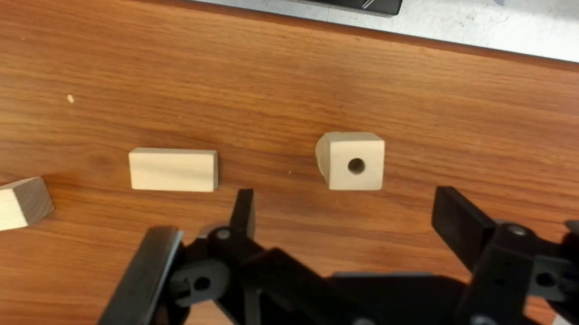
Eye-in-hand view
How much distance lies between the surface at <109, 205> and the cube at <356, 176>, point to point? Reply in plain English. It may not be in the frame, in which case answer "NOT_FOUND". Straight-line distance, the surface at <109, 205> to the cube at <356, 176>: 195 millimetres.
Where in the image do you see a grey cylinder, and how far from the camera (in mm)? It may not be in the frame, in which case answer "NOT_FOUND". NOT_FOUND
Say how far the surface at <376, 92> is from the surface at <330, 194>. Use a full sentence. Taking depth into account, the surface at <376, 92> and the surface at <330, 194> are 84 millimetres apart.
